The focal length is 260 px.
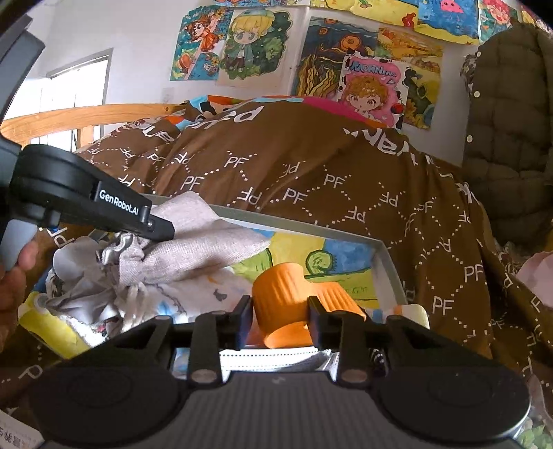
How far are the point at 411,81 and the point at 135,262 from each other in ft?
3.187

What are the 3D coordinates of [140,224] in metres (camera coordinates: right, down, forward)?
(-0.075, -0.009, 0.125)

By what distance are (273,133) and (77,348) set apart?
442 mm

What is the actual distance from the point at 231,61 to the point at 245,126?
610 millimetres

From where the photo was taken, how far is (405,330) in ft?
0.254

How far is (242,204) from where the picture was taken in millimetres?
367

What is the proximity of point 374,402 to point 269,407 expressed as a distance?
0.076ft

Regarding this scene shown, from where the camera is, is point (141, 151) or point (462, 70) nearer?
point (141, 151)

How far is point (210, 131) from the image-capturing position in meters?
0.461

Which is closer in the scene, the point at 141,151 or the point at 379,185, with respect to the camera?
the point at 379,185

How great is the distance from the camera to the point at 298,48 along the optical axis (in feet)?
2.442

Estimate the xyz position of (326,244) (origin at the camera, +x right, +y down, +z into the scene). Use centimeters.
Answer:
(6.2, 0.6, 33.4)

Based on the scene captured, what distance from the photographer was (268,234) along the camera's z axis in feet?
1.097

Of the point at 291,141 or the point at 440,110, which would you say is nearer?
the point at 291,141

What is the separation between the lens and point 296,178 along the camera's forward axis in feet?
1.248

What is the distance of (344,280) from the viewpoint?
0.300m

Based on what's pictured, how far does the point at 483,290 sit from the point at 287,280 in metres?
0.294

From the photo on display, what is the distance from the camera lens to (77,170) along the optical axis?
0.249 ft

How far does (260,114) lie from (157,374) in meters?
0.520

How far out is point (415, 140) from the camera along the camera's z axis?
78.0 centimetres

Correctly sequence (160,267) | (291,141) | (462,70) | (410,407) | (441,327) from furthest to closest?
(462,70)
(291,141)
(441,327)
(160,267)
(410,407)

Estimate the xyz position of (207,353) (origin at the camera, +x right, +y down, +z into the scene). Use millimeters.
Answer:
(-21, 33, 67)

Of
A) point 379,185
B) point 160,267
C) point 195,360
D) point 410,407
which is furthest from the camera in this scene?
point 379,185
